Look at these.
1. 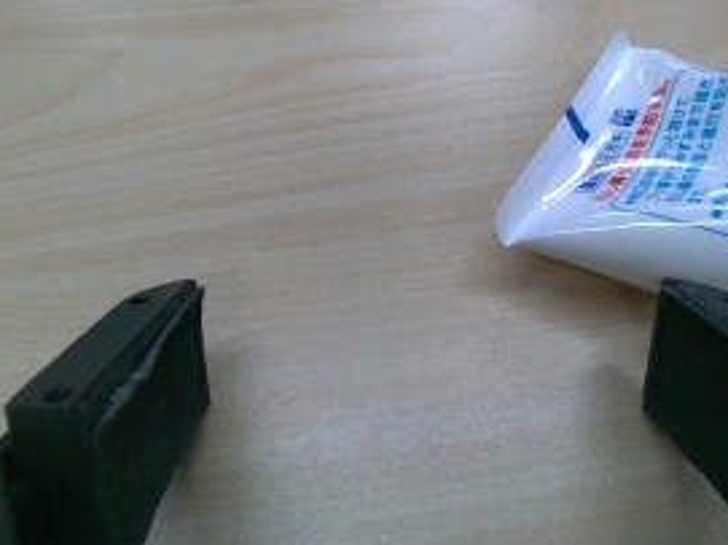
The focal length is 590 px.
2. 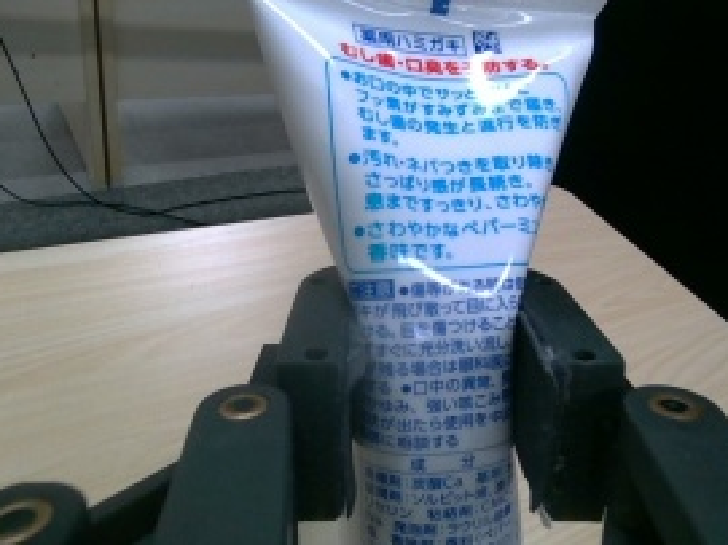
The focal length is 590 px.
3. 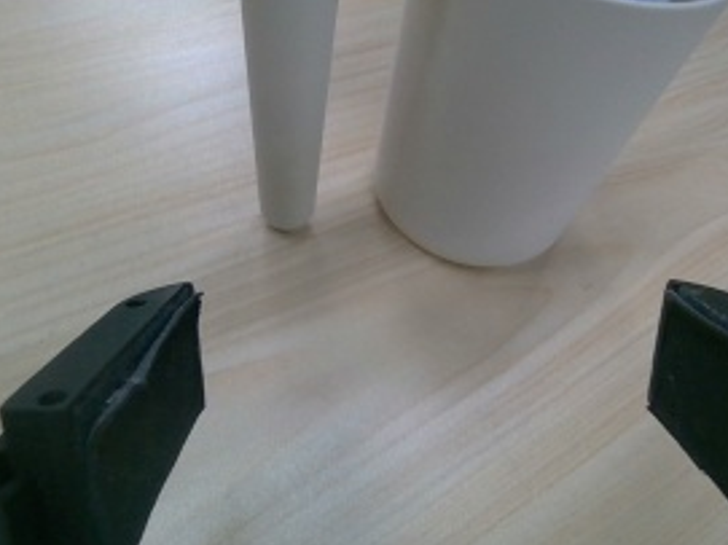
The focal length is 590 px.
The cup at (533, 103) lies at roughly 5.2 inches from the camera.
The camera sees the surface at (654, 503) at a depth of 6.2 inches.
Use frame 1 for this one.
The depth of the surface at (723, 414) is 2.9 inches.
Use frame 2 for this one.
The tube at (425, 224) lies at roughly 3.5 inches from the camera.
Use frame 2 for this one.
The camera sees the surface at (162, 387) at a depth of 12.9 inches.
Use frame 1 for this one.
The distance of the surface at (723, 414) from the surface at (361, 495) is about 2.2 inches.
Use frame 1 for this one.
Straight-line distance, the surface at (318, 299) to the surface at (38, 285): 2.2 inches.
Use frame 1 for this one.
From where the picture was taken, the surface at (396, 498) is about 3.8 inches away.
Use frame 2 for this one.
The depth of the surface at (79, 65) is 49.0 inches.
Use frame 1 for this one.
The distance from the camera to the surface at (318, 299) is 4.5 inches.
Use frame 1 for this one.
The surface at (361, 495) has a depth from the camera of 3.8 inches.
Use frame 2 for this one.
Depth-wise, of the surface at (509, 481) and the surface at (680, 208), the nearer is the surface at (509, 481).
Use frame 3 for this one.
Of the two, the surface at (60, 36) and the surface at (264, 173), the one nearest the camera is the surface at (264, 173).
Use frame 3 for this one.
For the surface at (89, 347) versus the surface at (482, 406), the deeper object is the surface at (482, 406).
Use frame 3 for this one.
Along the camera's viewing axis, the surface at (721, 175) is 9.4 inches out.
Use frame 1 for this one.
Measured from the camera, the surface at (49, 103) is 5.5 inches away.
